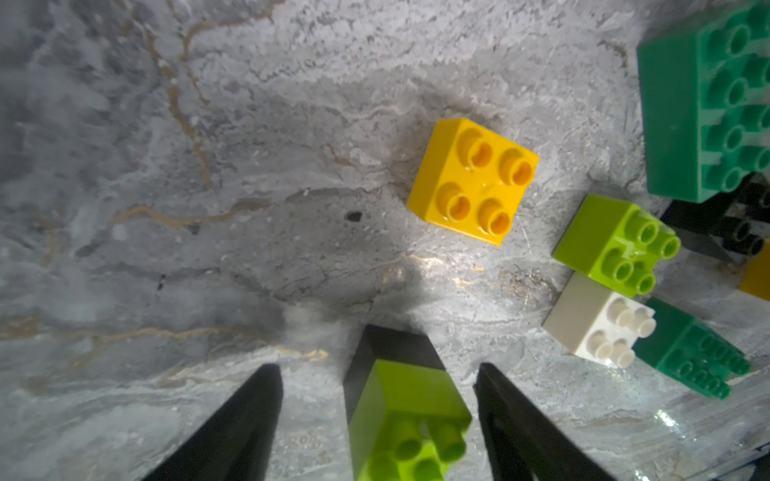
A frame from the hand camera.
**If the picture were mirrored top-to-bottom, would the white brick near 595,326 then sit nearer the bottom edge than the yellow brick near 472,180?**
no

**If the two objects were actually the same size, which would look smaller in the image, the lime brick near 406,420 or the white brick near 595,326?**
the white brick

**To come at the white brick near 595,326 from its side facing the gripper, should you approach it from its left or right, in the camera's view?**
left

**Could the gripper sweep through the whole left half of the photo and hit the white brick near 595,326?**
no

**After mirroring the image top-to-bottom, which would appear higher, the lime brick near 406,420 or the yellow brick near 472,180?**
the lime brick

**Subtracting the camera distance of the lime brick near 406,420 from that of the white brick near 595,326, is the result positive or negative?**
positive

